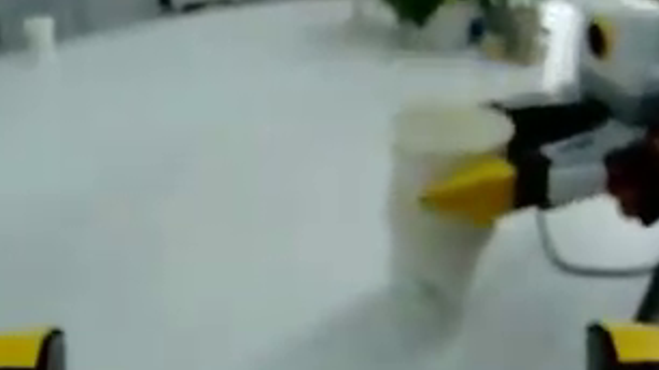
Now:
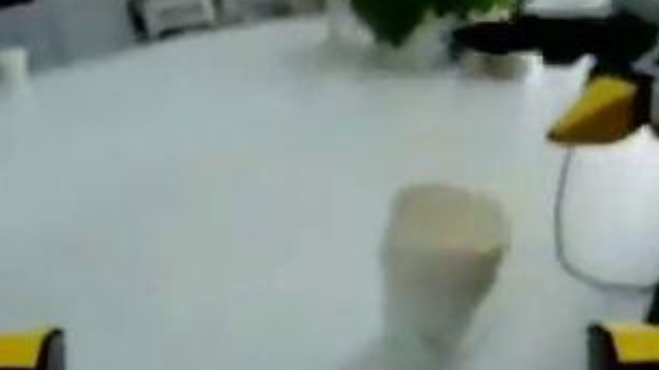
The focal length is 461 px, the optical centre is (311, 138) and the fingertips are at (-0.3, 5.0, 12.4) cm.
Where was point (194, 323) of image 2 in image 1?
[205, 287]
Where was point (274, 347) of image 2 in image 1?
[282, 312]
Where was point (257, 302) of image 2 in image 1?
[268, 268]
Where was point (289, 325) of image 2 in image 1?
[298, 292]
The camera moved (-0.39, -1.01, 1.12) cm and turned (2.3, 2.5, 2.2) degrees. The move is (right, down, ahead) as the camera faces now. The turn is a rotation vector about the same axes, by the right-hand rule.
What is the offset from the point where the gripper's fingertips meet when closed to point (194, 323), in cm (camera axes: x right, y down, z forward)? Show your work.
In image 1: (205, 287)
Lens distortion: too large to triangulate
Estimated depth ≈ 33.9 cm
Right of the camera ≈ -9.3 cm
Down from the camera ≈ 14.8 cm
From the fingertips = (right, down, depth) - fingertips = (-9.3, 14.8, 33.9) - (-0.3, 5.0, 12.4) = (-9.0, 9.8, 21.5) cm
Between the fingers? no
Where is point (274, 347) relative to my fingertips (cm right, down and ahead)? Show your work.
In image 1: (282, 312)
Lens distortion: too large to triangulate
Estimated depth ≈ 31.8 cm
Right of the camera ≈ -2.7 cm
Down from the camera ≈ 15.6 cm
From the fingertips = (right, down, depth) - fingertips = (-2.7, 15.6, 31.8) - (-0.3, 5.0, 12.4) = (-2.4, 10.6, 19.4) cm
Between the fingers? no
